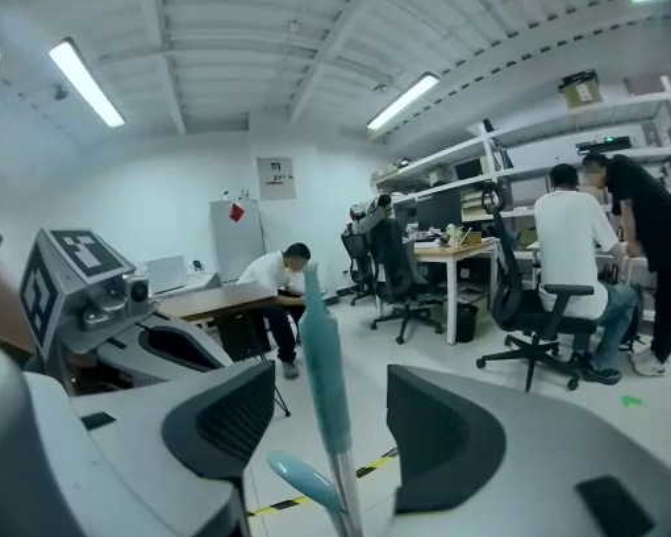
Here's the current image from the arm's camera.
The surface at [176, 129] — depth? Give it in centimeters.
about 189.3 centimeters
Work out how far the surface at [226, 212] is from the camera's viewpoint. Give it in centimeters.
about 186.4 centimeters
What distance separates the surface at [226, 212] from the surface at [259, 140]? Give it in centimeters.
about 124.5 centimeters
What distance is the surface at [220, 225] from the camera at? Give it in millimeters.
about 1836 millimeters
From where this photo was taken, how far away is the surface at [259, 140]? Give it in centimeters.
about 230.8 centimeters
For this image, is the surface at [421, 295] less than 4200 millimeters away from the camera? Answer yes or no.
yes
